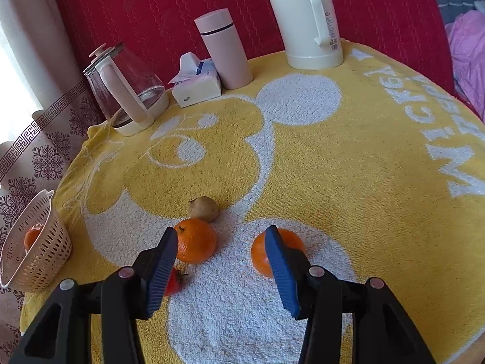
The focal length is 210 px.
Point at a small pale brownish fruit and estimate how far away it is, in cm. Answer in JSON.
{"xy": [202, 208], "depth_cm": 19.1}
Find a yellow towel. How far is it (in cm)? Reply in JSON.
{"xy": [359, 157], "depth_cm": 18.3}
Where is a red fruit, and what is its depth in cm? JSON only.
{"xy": [174, 286], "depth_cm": 15.4}
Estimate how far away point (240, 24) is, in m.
0.609
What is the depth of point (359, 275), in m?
0.117
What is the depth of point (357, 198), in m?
0.157
